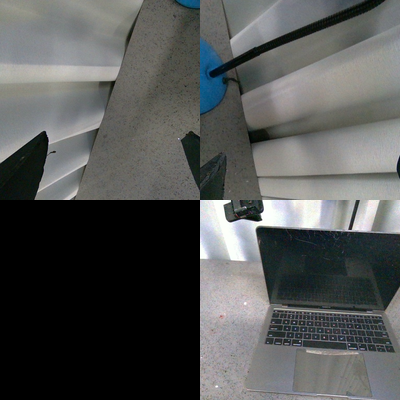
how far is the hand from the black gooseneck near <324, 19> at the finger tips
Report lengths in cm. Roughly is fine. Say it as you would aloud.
fifteen centimetres

